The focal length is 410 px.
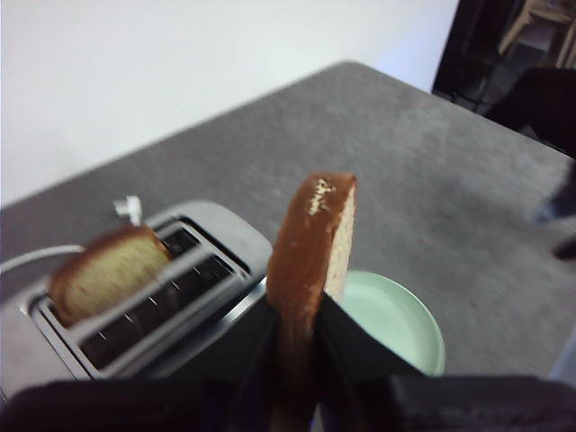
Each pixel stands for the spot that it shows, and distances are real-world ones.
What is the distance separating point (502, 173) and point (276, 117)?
0.486m

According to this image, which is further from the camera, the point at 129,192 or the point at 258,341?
the point at 129,192

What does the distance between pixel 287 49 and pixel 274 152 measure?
0.981ft

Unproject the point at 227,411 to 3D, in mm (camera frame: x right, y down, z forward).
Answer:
(-12, 34, 71)

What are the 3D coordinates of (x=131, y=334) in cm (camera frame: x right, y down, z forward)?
(-13.8, 10.0, 34.8)

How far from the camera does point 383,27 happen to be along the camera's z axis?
1.205m

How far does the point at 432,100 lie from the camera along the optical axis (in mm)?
1006

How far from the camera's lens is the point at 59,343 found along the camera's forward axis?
1.116 ft

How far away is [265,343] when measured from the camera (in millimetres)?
96

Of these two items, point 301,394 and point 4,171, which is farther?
point 4,171

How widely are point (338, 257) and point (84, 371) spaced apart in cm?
28.4

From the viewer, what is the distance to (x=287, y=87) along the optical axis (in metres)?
1.014

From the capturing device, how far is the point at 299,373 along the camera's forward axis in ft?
0.348

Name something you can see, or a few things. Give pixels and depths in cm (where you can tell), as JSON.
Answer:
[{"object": "white cord", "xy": [51, 252]}, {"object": "cream toaster", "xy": [211, 229], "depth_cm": 43.1}, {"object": "mint-green plate", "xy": [400, 325], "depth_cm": 56.4}, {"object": "bread", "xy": [312, 238], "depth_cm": 10.8}]

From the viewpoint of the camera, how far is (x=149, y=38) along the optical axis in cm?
70.8

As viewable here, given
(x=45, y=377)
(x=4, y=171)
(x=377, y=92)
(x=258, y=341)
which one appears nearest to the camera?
(x=258, y=341)

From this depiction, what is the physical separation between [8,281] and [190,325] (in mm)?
389

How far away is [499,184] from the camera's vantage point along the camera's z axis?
797mm
